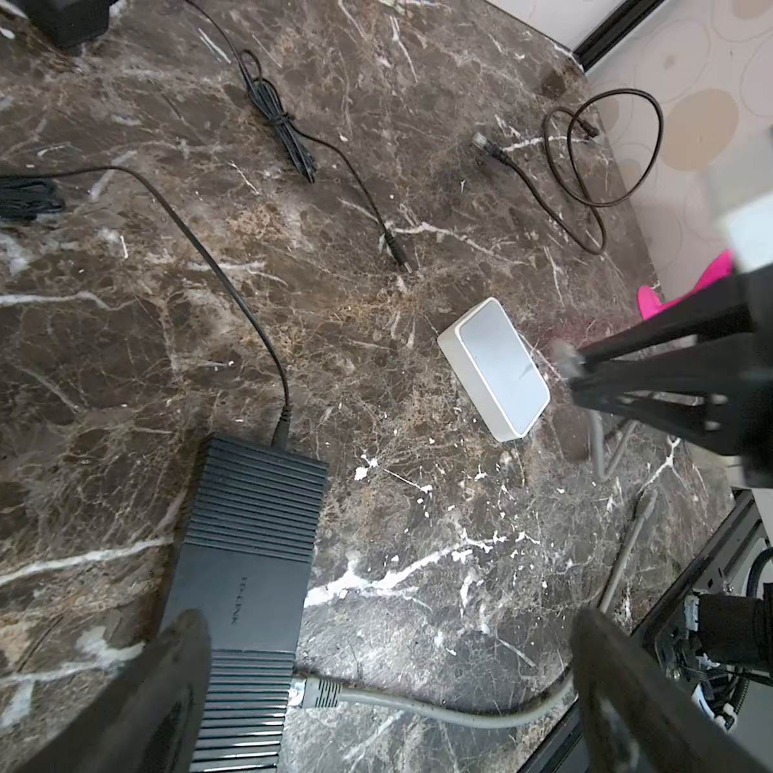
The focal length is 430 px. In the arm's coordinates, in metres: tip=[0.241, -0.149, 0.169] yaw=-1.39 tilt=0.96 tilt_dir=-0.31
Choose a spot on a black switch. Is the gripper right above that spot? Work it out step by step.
Black switch: at (248, 554)
Where the gripper would land: (220, 592)
Offset right in the image ≈ 0.012 m
Offset up in the image ≈ 0.015 m
Image right, in the arm's axes = (cos(yaw), sin(yaw)) = (cos(-1.39), sin(-1.39)) = (0.180, -0.984)
Image up, in the arm's axes = (-sin(yaw), cos(yaw)) = (0.984, 0.180)
Move = offset right × image right + offset up × image up = 0.012 × (0.180, -0.984) + 0.015 × (0.984, 0.180) = (0.017, -0.009) m
New position = tip + move = (0.241, -0.149) + (0.017, -0.009) = (0.258, -0.158) m
Distance to move = √(0.017² + (-0.009)²) = 0.019 m
Lined up (within 0.02 m)? 0.019 < 0.02, so yes
